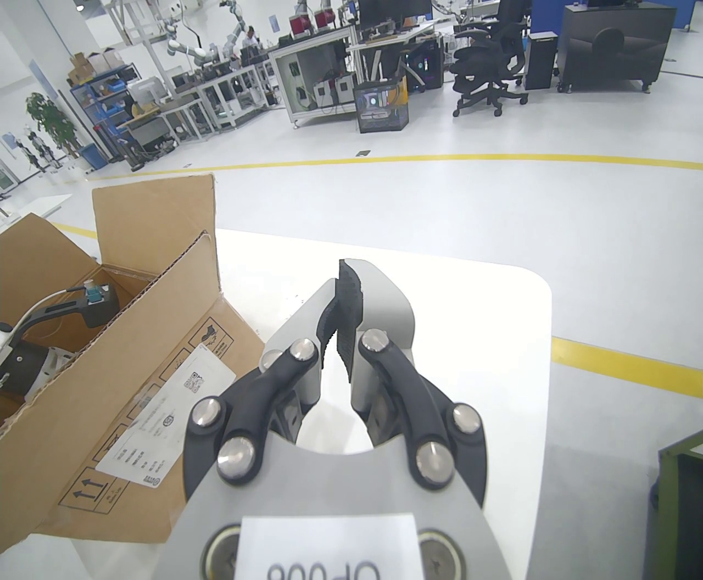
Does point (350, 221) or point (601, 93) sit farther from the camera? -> Point (601, 93)
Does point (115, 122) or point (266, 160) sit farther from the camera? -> Point (115, 122)
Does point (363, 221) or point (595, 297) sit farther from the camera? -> Point (363, 221)
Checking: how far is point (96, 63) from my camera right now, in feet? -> 12.9 feet
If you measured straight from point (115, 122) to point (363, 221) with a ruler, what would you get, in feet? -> 17.0 feet
